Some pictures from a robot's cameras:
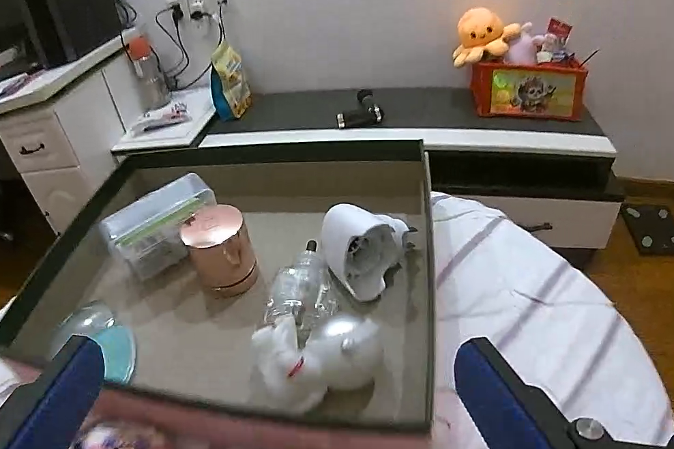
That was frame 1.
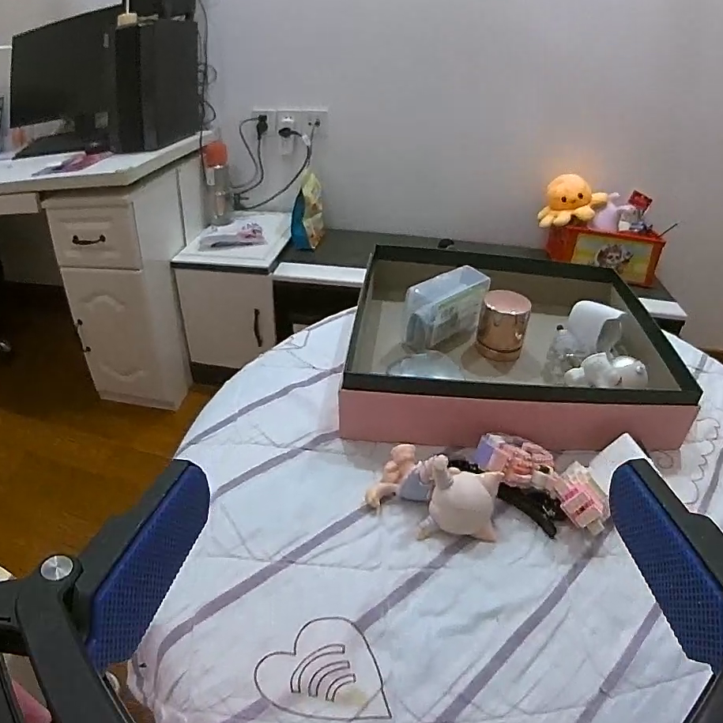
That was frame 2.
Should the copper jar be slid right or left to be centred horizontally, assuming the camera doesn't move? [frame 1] Right.
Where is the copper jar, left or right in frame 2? Right.
